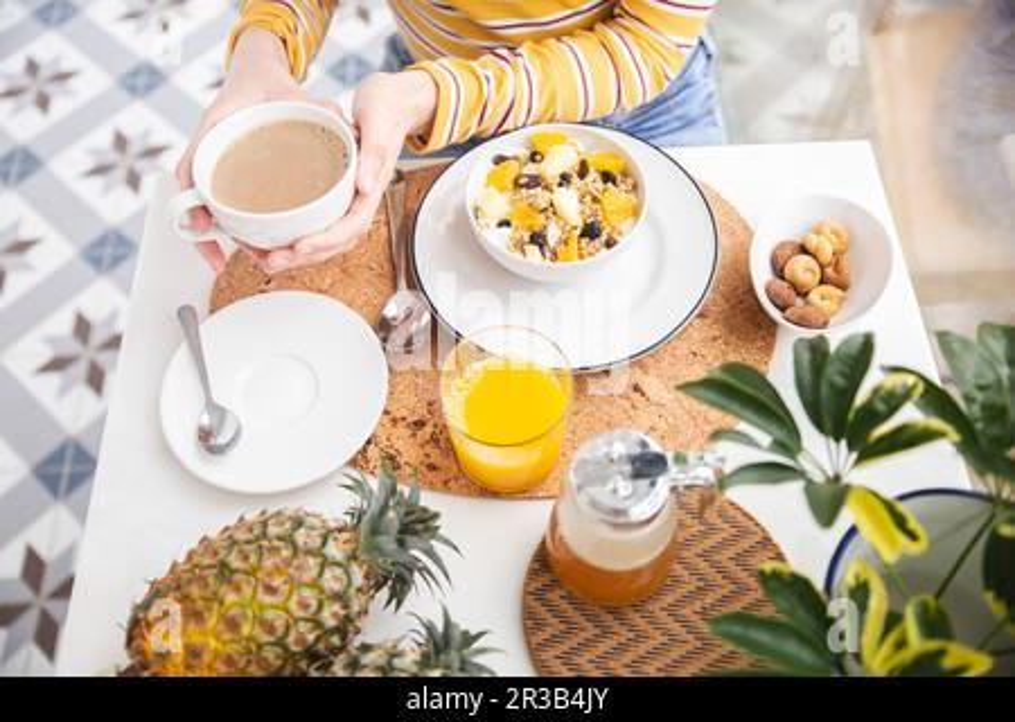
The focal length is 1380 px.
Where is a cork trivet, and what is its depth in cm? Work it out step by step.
Location: (589, 407)
Edge pixels: (210, 303), (765, 366)
Size in pixels = √((765 - 210)² + (366 - 303)²) = 559 px
Actual size ≈ 41.4 cm
Distance from the camera = focal length · actual size / size in pixels = 1380 · 41.4 / 559 = 102.2 cm
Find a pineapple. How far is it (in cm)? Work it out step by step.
Location: (285, 585)
Edge pixels: (129, 650), (438, 524)
Size in pixels = √((438 - 129)² + (650 - 524)²) = 334 px
Actual size ≈ 20.8 cm
Distance from the camera = focal length · actual size / size in pixels = 1380 · 20.8 / 334 = 85.9 cm
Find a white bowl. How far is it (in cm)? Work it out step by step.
Location: (522, 143)
Edge pixels: (468, 215), (643, 183)
Size in pixels = √((643 - 468)² + (215 - 183)²) = 178 px
Actual size ≈ 13.8 cm
Distance from the camera = focal length · actual size / size in pixels = 1380 · 13.8 / 178 = 107.0 cm
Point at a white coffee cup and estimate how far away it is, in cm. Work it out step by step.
Location: (262, 219)
Edge pixels: (172, 219), (355, 145)
Size in pixels = √((355 - 172)² + (219 - 145)²) = 197 px
Actual size ≈ 13.6 cm
Distance from the camera = focal length · actual size / size in pixels = 1380 · 13.6 / 197 = 95.3 cm
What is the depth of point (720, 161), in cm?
113.0
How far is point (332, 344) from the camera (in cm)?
103.1
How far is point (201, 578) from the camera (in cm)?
85.4
